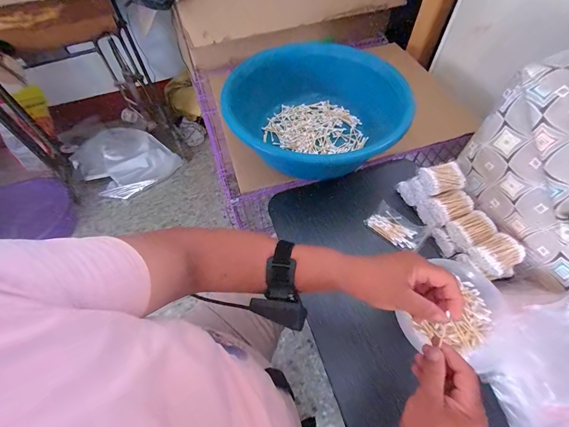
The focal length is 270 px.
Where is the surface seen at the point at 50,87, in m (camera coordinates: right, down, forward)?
(-0.945, -0.509, 1.108)

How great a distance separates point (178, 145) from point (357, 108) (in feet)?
3.069

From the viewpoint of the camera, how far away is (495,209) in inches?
20.34

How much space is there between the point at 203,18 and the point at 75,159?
89.5cm

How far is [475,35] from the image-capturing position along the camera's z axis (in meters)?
0.751

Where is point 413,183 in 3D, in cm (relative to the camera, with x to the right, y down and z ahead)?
(26.8, -6.3, 57.1)

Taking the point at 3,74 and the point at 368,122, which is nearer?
the point at 368,122

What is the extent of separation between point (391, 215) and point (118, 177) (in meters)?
1.167

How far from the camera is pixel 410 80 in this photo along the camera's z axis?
2.913 feet

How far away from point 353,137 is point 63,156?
1.255 metres

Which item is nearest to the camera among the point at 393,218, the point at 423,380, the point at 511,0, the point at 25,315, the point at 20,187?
the point at 25,315

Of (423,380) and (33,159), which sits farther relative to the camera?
(33,159)

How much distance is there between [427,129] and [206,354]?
3.256ft

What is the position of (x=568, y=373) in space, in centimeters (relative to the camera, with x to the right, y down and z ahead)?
(40.8, 22.9, 39.4)

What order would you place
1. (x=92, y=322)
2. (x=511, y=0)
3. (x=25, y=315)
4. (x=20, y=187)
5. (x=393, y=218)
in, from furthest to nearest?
(x=20, y=187) → (x=511, y=0) → (x=393, y=218) → (x=92, y=322) → (x=25, y=315)

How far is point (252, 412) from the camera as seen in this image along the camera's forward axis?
0.286 metres

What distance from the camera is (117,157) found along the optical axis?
123.6 cm

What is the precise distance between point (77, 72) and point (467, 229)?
1408 mm

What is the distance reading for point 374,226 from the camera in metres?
0.572

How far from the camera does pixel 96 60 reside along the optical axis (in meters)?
1.040

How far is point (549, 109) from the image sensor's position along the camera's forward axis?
0.373 meters

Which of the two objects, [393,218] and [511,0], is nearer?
[393,218]

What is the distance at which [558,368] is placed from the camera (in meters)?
0.399
